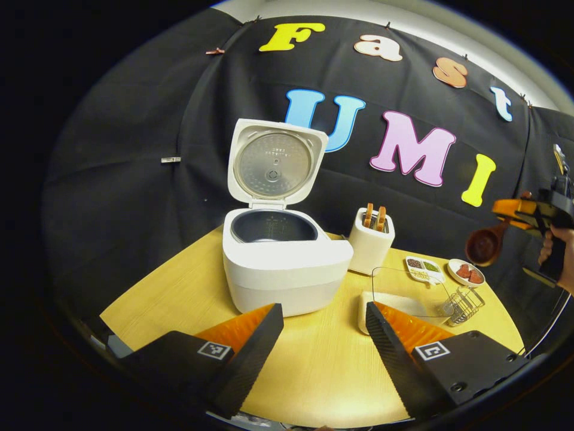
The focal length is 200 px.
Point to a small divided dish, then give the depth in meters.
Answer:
(423, 269), 0.541 meters

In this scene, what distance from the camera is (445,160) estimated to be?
0.567 metres

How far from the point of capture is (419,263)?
1.908 ft

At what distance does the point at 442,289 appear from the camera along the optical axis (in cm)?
44.2

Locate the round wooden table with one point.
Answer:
(321, 372)

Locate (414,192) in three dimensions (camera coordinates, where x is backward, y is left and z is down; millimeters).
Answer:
(-667, -529, -115)

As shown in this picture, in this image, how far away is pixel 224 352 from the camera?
0.071m

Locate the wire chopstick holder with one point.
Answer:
(465,304)

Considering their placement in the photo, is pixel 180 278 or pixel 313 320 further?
pixel 180 278

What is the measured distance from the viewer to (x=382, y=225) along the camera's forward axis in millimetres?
497

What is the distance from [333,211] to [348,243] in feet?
1.514

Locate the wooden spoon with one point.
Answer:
[483,245]

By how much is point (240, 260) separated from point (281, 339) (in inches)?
8.13

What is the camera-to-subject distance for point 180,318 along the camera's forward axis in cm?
29.8

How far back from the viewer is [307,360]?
0.834ft

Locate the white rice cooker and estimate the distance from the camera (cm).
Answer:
(289, 266), 27.8 cm

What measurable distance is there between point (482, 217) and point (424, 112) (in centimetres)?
64.5

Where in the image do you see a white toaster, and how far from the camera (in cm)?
(371, 242), 47.8 cm

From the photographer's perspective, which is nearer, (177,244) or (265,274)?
(265,274)

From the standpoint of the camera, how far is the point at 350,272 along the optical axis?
0.540 metres

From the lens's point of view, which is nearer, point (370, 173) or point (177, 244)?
point (370, 173)

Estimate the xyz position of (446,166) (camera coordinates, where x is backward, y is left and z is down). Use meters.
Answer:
(-0.573, -0.661, -0.247)

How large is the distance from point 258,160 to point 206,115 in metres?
0.580
